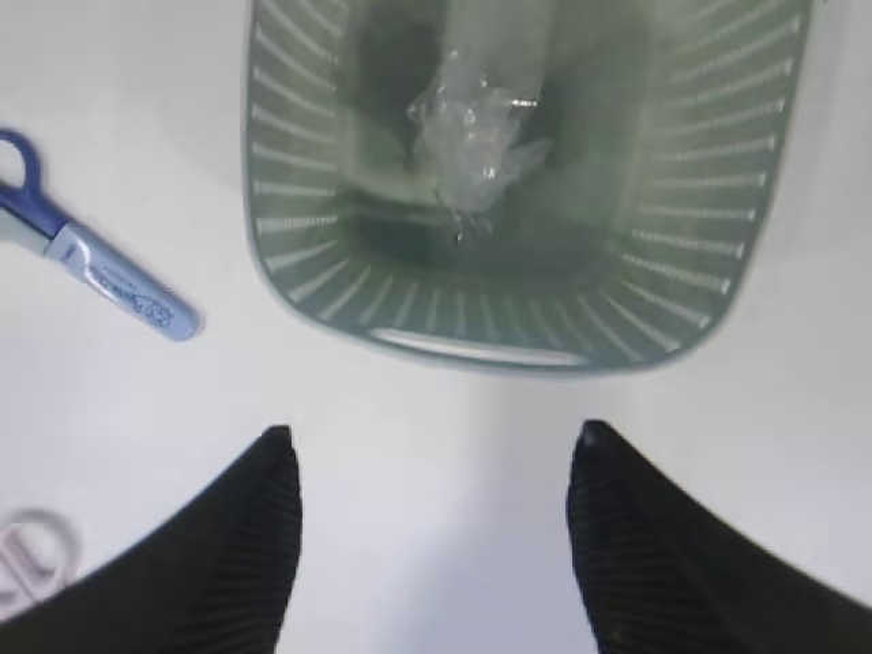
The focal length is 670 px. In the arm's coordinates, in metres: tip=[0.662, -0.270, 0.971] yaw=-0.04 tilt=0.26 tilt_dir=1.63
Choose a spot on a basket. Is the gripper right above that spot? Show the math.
Basket: pixel (409, 334)
Going straight down, the gripper lands at: (434, 320)
Offset right in the image: about -0.008 m
Offset up in the image: about -0.002 m
Image right, in the arm's axes = (cos(yaw), sin(yaw)) = (cos(-0.04), sin(-0.04)) = (0.999, -0.040)
Image up, in the arm's axes = (-sin(yaw), cos(yaw)) = (0.040, 0.999)
Move = offset right * image right + offset up * image up = -0.008 * (0.999, -0.040) + (-0.002) * (0.040, 0.999) = (-0.008, -0.002) m
Goal = tip + move = (0.662, -0.270) + (-0.008, -0.002) = (0.654, -0.272) m
Length of the move = sqrt((-0.008)^2 + (-0.002)^2) = 0.008 m
Lined up (within 0.02 m)? 0.008 < 0.02, so yes
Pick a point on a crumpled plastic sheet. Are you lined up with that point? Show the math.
Crumpled plastic sheet: pixel (469, 130)
Going straight down, the gripper lands at: (434, 320)
Offset right in the image: about 0.014 m
Offset up in the image: about 0.070 m
Image right, in the arm's axes = (cos(yaw), sin(yaw)) = (cos(-0.04), sin(-0.04)) = (0.999, -0.040)
Image up, in the arm's axes = (-sin(yaw), cos(yaw)) = (0.040, 0.999)
Move = offset right * image right + offset up * image up = 0.014 * (0.999, -0.040) + 0.070 * (0.040, 0.999) = (0.017, 0.069) m
Goal = tip + move = (0.662, -0.270) + (0.017, 0.069) = (0.679, -0.201) m
Length of the move = sqrt(0.017^2 + 0.069^2) = 0.071 m
Lined up (within 0.02 m)? 0.071 >= 0.02, so no
